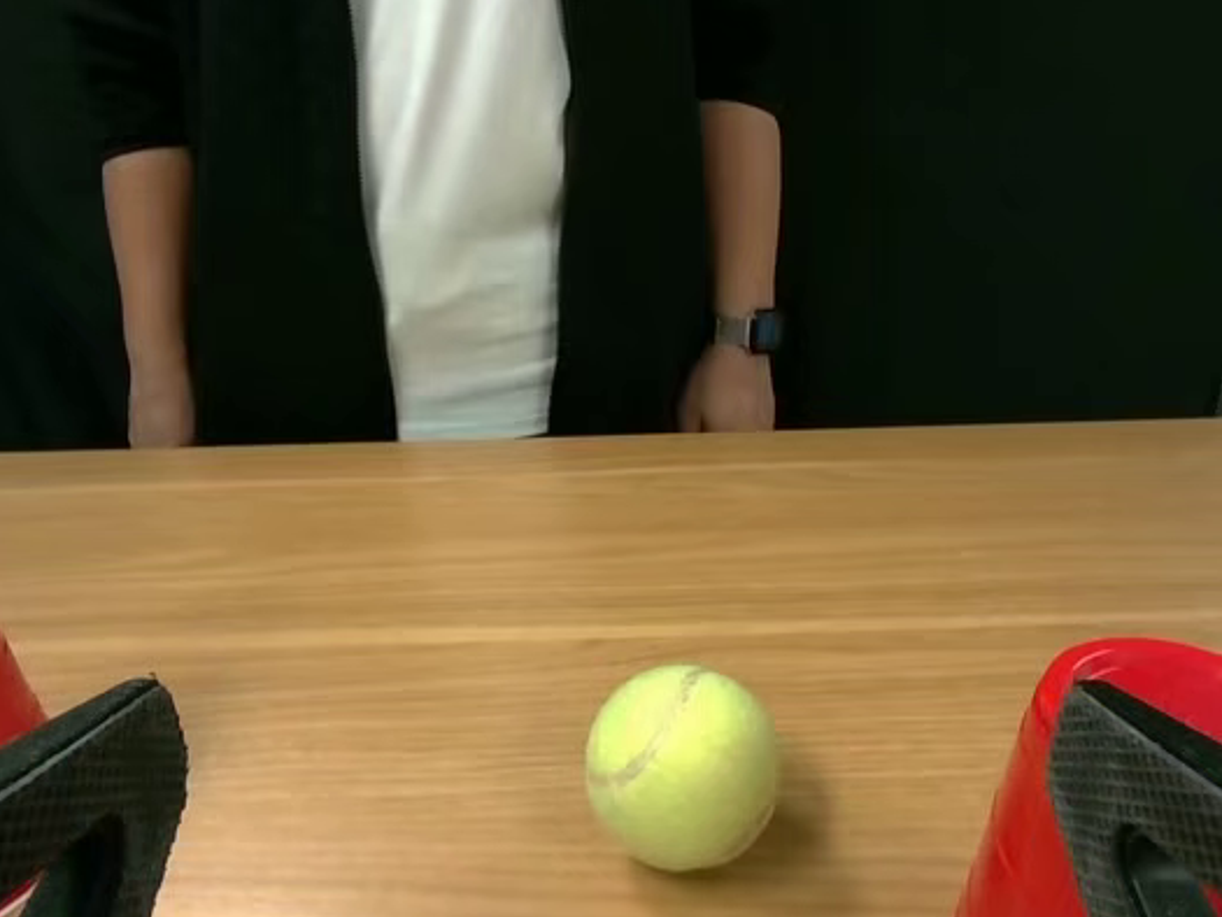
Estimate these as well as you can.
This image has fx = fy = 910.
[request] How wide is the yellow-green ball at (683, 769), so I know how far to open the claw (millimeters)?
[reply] It's about 64 mm across.
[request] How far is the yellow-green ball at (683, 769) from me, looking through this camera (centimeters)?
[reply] About 27.9 cm.
